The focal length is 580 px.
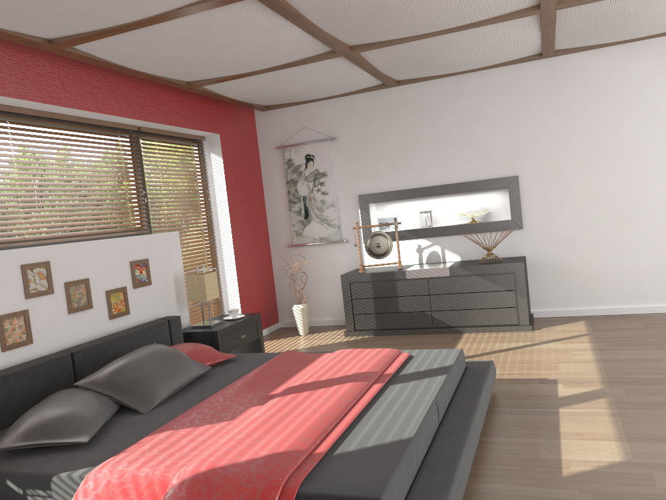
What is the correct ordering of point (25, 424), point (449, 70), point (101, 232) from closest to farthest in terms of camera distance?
1. point (25, 424)
2. point (101, 232)
3. point (449, 70)

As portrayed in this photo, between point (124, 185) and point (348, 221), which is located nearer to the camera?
point (124, 185)

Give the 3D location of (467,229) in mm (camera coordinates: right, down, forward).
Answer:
(1328, -202, 5675)

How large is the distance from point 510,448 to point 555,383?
3.35 ft

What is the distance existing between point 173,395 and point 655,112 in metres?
4.59

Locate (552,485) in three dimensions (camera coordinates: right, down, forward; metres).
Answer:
(0.90, 0.96, 2.35)

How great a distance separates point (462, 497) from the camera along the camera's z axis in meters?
2.21

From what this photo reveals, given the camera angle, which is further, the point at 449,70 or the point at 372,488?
the point at 449,70

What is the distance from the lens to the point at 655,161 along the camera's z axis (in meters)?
5.07

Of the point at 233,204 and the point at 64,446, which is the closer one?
the point at 64,446

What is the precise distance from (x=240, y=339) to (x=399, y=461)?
111 inches

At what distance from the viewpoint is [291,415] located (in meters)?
2.47

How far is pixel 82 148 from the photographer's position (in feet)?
14.0

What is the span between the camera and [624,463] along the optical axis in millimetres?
2465

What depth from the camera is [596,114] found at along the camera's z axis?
205 inches

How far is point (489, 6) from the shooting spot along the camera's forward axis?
11.5 feet

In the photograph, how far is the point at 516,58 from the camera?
5050mm

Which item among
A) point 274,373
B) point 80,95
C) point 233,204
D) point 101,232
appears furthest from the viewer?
point 233,204

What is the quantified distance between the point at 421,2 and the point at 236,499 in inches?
107

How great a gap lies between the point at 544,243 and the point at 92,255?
156 inches

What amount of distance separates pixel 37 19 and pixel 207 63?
3.98 ft

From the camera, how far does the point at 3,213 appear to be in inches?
139

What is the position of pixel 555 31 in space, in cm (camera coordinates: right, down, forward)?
(165, -162, 429)
